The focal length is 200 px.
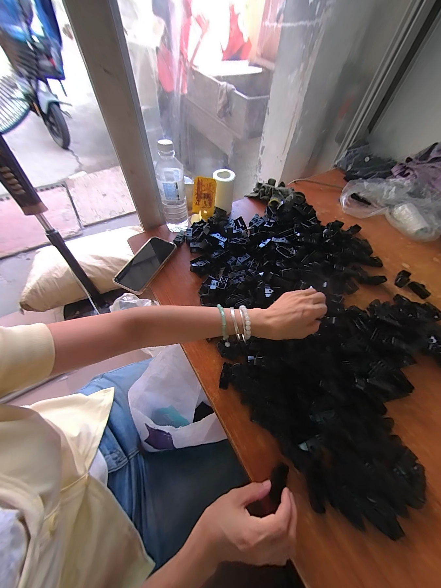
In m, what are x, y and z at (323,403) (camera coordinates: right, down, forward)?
(0.174, 0.185, 0.331)

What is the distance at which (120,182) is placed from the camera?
1751mm

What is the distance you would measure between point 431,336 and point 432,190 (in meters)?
0.51

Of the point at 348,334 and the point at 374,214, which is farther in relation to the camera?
the point at 374,214

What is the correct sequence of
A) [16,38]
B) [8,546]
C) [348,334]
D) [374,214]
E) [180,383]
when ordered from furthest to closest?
[16,38] > [374,214] > [180,383] > [348,334] > [8,546]

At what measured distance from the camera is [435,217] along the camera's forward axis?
1.974 feet

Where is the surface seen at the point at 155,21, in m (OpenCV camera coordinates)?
(-0.494, -2.066, 1.493)

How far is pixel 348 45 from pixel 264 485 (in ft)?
4.17

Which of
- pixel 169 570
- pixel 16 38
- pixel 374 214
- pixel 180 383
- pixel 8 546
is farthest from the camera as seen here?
pixel 16 38

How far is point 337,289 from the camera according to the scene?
49.0cm

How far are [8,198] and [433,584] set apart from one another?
2579mm

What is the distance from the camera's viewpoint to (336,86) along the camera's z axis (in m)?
0.80

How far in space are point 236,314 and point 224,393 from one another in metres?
0.15

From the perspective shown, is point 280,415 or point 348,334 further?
point 348,334

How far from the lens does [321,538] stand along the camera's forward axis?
0.27 metres

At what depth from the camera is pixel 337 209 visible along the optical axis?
670 millimetres

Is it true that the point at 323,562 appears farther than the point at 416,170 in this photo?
No

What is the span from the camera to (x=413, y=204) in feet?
2.04

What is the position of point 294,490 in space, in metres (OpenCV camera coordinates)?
(0.111, 0.295, 0.296)

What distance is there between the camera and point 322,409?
0.33m

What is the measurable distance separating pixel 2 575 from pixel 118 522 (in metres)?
0.23

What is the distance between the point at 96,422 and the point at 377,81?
4.158 ft

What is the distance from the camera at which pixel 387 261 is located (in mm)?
560
